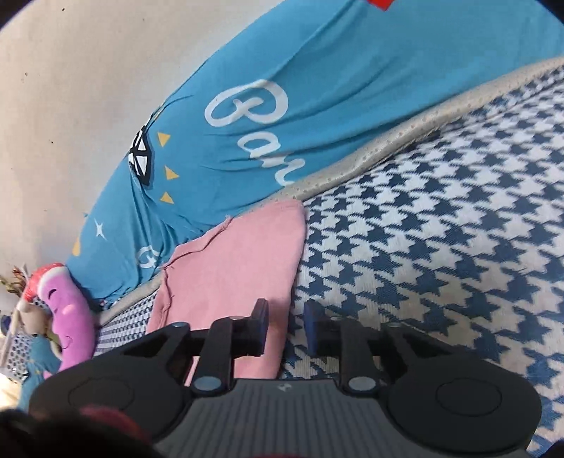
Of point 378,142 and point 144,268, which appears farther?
point 144,268

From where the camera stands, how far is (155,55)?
25.3 cm

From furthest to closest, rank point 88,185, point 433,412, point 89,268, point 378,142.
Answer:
point 89,268 > point 88,185 > point 378,142 > point 433,412

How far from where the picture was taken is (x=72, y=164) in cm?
38.6

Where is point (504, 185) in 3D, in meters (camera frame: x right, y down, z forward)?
(0.132, -0.036, 0.114)

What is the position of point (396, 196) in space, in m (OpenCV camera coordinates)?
(0.078, -0.034, 0.170)

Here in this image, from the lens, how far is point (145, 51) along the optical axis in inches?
9.73

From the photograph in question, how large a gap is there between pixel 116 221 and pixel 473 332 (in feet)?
1.477

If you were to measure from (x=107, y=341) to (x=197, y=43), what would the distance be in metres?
0.565

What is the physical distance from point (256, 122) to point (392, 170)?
13.1cm

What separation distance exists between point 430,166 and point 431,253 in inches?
2.81

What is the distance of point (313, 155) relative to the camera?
235 mm

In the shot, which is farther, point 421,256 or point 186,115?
point 186,115

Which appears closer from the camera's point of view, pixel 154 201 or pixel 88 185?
pixel 154 201

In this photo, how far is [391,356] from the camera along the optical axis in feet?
0.237

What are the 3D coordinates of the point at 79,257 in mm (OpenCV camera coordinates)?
(-476, 27, 475)

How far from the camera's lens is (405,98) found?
182 mm

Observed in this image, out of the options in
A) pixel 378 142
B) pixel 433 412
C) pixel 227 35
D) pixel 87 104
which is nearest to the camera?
pixel 433 412

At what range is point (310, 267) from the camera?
18.6 cm

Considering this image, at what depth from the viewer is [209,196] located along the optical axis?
11.27 inches

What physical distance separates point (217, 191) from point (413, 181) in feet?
0.660

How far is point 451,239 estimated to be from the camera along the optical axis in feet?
0.414

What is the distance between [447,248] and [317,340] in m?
0.091
